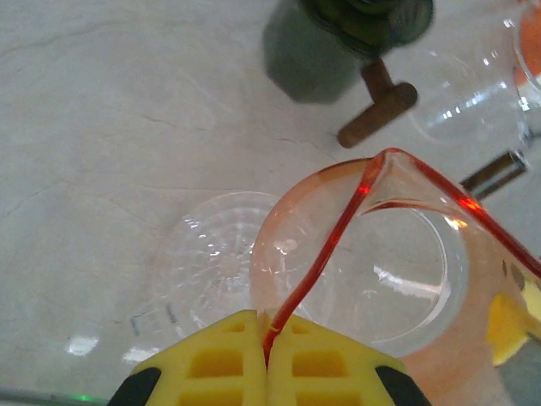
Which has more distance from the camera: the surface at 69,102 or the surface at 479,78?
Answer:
The surface at 479,78.
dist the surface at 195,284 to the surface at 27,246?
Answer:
Approximately 12 centimeters.
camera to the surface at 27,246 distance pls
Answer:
Approximately 24 centimeters.
